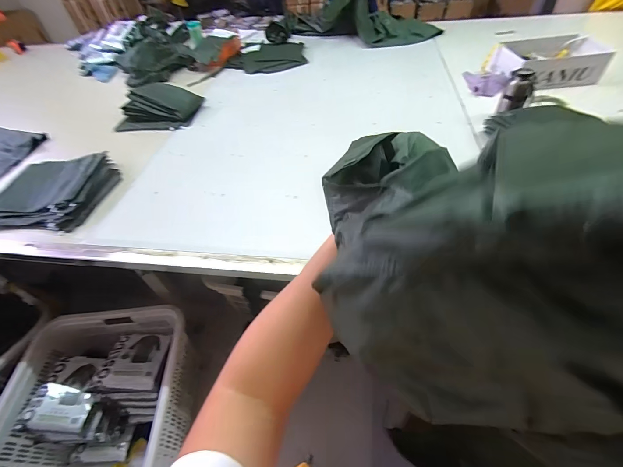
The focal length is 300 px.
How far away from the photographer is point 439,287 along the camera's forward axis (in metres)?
0.183

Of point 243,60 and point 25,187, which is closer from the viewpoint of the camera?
point 25,187

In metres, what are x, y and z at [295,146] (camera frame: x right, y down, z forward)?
(-0.068, -0.355, 1.207)

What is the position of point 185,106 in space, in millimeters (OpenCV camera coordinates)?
(-572, -576, 1313)

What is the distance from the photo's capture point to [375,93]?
1.321 metres

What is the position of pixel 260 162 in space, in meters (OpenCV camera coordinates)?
(-0.202, -0.280, 1.151)

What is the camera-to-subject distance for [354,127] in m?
1.211

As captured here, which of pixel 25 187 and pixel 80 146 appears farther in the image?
pixel 80 146

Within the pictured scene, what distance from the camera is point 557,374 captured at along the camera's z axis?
178 mm

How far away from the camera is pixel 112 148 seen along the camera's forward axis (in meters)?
1.133

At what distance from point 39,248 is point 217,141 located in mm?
688

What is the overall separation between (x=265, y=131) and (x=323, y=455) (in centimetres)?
131.7

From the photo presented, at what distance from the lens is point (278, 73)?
1.569 meters

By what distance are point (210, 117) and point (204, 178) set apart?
17.36 inches

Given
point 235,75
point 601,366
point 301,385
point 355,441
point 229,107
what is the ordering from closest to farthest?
point 601,366 → point 301,385 → point 355,441 → point 229,107 → point 235,75

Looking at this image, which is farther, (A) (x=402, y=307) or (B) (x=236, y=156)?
(B) (x=236, y=156)

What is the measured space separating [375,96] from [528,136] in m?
0.600

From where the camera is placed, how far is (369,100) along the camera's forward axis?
129.0cm

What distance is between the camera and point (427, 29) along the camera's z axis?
1761 mm

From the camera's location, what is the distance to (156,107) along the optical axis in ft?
4.228

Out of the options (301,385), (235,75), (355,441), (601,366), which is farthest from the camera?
(235,75)

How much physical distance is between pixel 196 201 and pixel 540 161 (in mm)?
1268

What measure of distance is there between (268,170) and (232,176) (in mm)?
143
